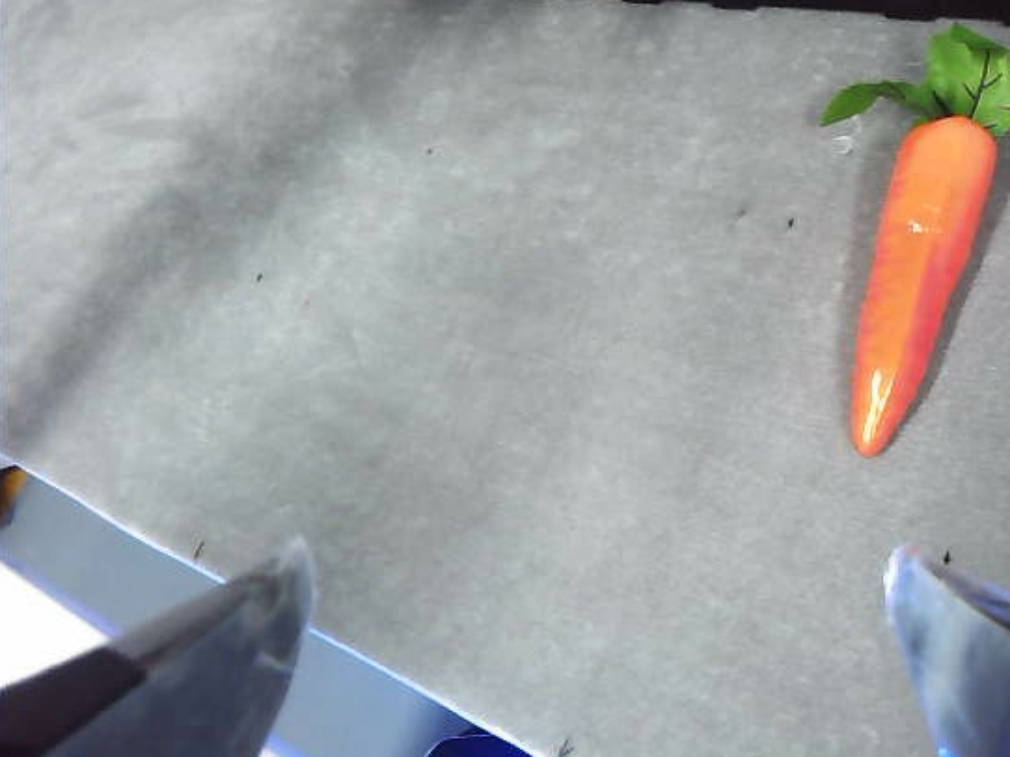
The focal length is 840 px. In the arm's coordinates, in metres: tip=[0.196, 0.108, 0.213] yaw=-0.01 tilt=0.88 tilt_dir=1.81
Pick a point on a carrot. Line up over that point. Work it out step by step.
Carrot: pixel (941, 178)
Going straight down, the gripper lands at: (759, 724)
Error right in the picture: about 0.091 m
Error up in the picture: about 0.196 m
Picture right, in the arm's axes = (cos(yaw), sin(yaw)) = (cos(-0.01), sin(-0.01)) = (1.000, -0.010)
Picture up, in the arm's axes = (-sin(yaw), cos(yaw)) = (0.010, 1.000)
Move = error right * picture right + error up * picture up = 0.091 * (1.000, -0.010) + 0.196 * (0.010, 1.000) = (0.093, 0.195) m
Goal = tip + move = (0.196, 0.108) + (0.093, 0.195) = (0.289, 0.303) m
Length of the move = sqrt(0.093^2 + 0.195^2) = 0.216 m
Lined up before moving (within 0.02 m)? 0.216 >= 0.02, so no
